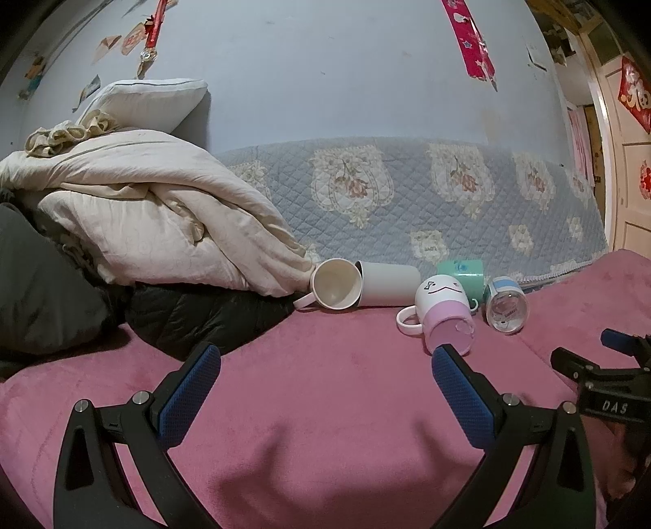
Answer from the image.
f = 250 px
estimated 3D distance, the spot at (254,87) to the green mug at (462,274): 74 centimetres.
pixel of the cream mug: (337,285)
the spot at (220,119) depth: 60 centimetres.
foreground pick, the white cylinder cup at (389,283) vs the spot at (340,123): The white cylinder cup at (389,283).
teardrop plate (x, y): Teardrop plate not found.
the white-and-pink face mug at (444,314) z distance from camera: 26 centimetres.
